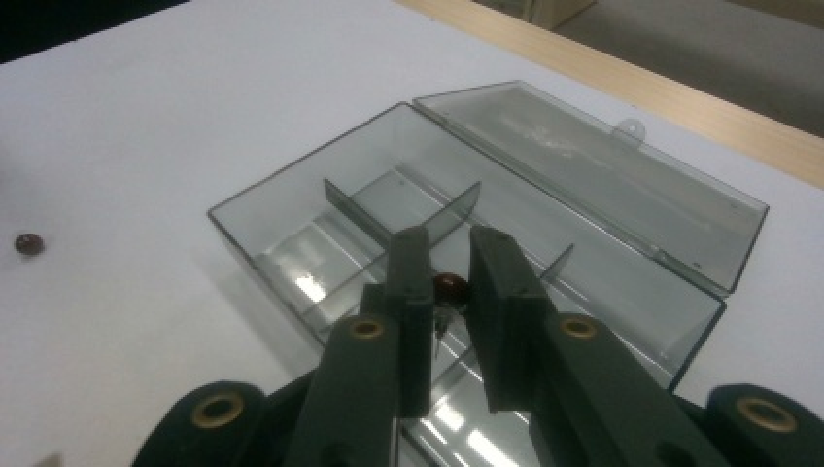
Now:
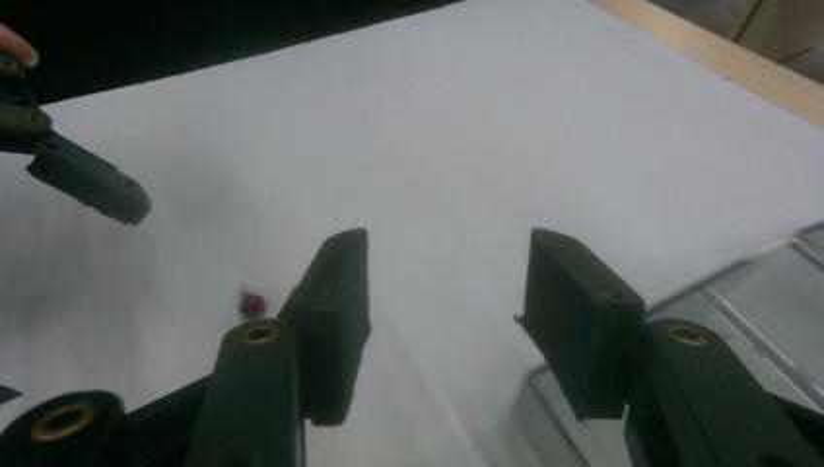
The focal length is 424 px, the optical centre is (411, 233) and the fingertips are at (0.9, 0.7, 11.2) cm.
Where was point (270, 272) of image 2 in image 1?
[46, 221]
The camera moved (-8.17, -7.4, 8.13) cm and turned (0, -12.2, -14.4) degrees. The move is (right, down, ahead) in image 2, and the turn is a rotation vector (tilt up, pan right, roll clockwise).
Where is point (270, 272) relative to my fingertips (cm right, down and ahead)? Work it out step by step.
Match in image 1: (46, 221)
Lens distortion: small
Corrected for the turn = (46, 221) rotated by (0, 12.2, 14.4) degrees = (192, 155)
Parallax in y = 155 - 272 = -117 px
Pixels from centre = 155 - 233 = -78 px
Depth = (focal length × move down - pixels from centre × move ahead) / parallax = (424 × (-7.4) - (-78) × 8.13) / (-117) = (-3137.6 - (-634.14)) / (-117) = -2503.46 / (-117) = 21.4 cm
Right of the camera = (x - centre x) × depth / focal length = (270 - 411) × 21.4 / 424 = -7.1 cm
Down from the camera = (y - centre y) × depth / focal length = (272 - 233) × 21.4 / 424 = 2.0 cm
Offset = (right, down, depth) - fingertips = (-7.1, 2.0, 21.4) - (0.9, 0.7, 11.2) = (-8.0, 1.3, 10.2) cm
Would the fingertips close on that exact spot? no
